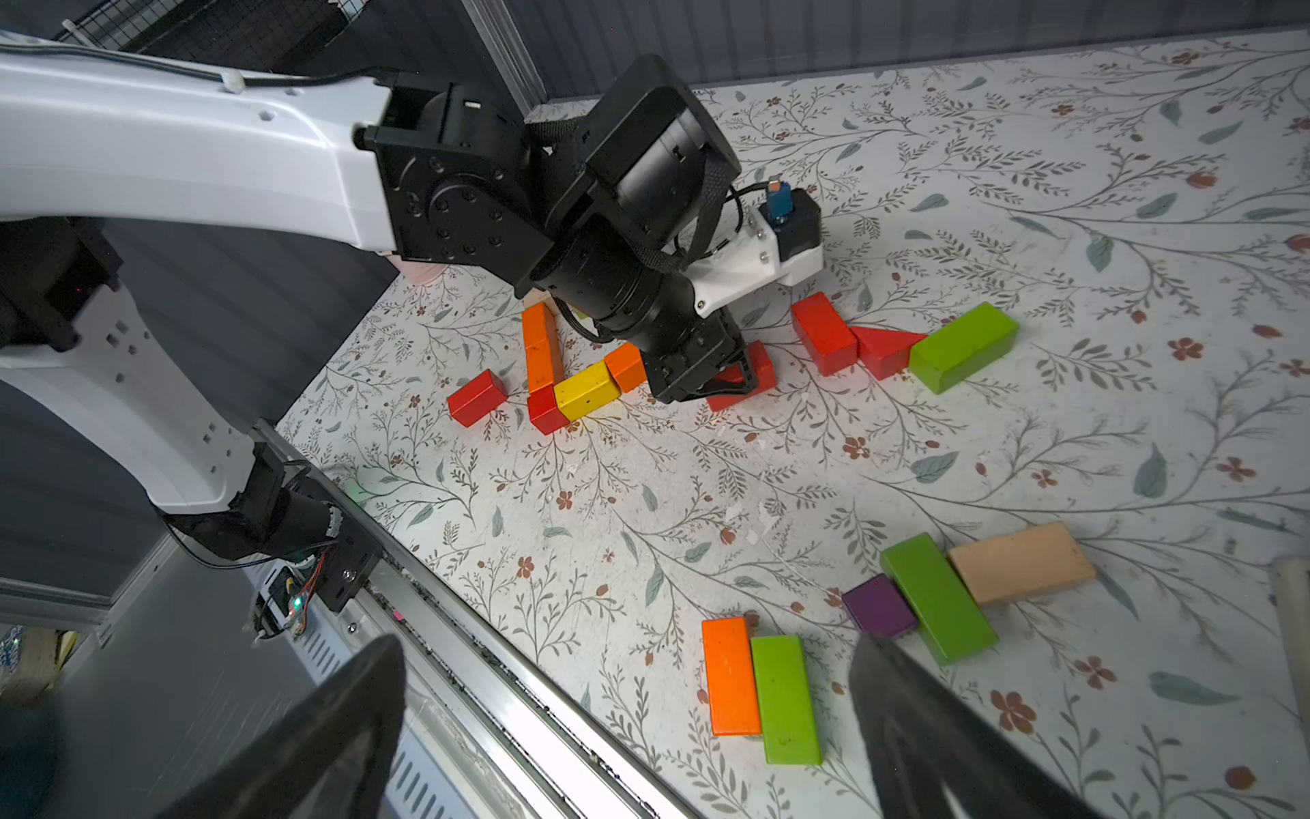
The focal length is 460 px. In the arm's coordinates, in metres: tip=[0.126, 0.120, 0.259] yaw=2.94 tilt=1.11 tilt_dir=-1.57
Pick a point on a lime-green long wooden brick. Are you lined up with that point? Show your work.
Lime-green long wooden brick: at (963, 347)
Where the gripper would land if lowered vertically: (778, 717)
Offset right in the image ≈ 0.163 m
Offset up in the image ≈ 0.205 m
Image right, in the arm's axes = (cos(yaw), sin(yaw)) = (cos(2.94), sin(2.94)) = (-0.980, 0.200)
Image up, in the arm's axes = (-sin(yaw), cos(yaw)) = (-0.200, -0.980)
Move = offset right × image right + offset up × image up = 0.163 × (-0.980, 0.200) + 0.205 × (-0.200, -0.980) = (-0.201, -0.168) m
Goal = tip + move = (0.126, 0.120) + (-0.201, -0.168) = (-0.075, -0.048) m
Distance to move = √((-0.201)² + (-0.168)²) = 0.262 m
Lined up (within 0.02 m)? 0.262 ≥ 0.02, so no
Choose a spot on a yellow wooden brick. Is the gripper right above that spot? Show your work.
Yellow wooden brick: at (585, 390)
Where the gripper would land if lowered vertically: (778, 717)
Offset right in the image ≈ -0.140 m
Offset up in the image ≈ 0.249 m
Image right, in the arm's axes = (cos(yaw), sin(yaw)) = (cos(2.94), sin(2.94)) = (-0.980, 0.200)
Image up, in the arm's axes = (-sin(yaw), cos(yaw)) = (-0.200, -0.980)
Move = offset right × image right + offset up × image up = -0.140 × (-0.980, 0.200) + 0.249 × (-0.200, -0.980) = (0.087, -0.272) m
Goal = tip + move = (0.126, 0.120) + (0.087, -0.272) = (0.213, -0.152) m
Distance to move = √(0.087² + (-0.272)²) = 0.286 m
Lined up (within 0.02 m)? 0.286 ≥ 0.02, so no
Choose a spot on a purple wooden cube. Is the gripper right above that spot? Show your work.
Purple wooden cube: at (879, 606)
Where the gripper would land if lowered vertically: (778, 717)
Offset right in the image ≈ 0.067 m
Offset up in the image ≈ 0.051 m
Image right, in the arm's axes = (cos(yaw), sin(yaw)) = (cos(2.94), sin(2.94)) = (-0.980, 0.200)
Image up, in the arm's axes = (-sin(yaw), cos(yaw)) = (-0.200, -0.980)
Move = offset right × image right + offset up × image up = 0.067 × (-0.980, 0.200) + 0.051 × (-0.200, -0.980) = (-0.076, -0.037) m
Goal = tip + move = (0.126, 0.120) + (-0.076, -0.037) = (0.050, 0.083) m
Distance to move = √((-0.076)² + (-0.037)²) = 0.085 m
Lined up (within 0.02 m)? 0.085 ≥ 0.02, so no
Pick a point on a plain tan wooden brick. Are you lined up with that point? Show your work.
Plain tan wooden brick: at (1021, 564)
Where the gripper would land if lowered vertically: (778, 717)
Offset right in the image ≈ 0.144 m
Offset up in the image ≈ 0.066 m
Image right, in the arm's axes = (cos(yaw), sin(yaw)) = (cos(2.94), sin(2.94)) = (-0.980, 0.200)
Image up, in the arm's axes = (-sin(yaw), cos(yaw)) = (-0.200, -0.980)
Move = offset right × image right + offset up × image up = 0.144 × (-0.980, 0.200) + 0.066 × (-0.200, -0.980) = (-0.154, -0.036) m
Goal = tip + move = (0.126, 0.120) + (-0.154, -0.036) = (-0.028, 0.084) m
Distance to move = √((-0.154)² + (-0.036)²) = 0.158 m
Lined up (within 0.02 m)? 0.158 ≥ 0.02, so no
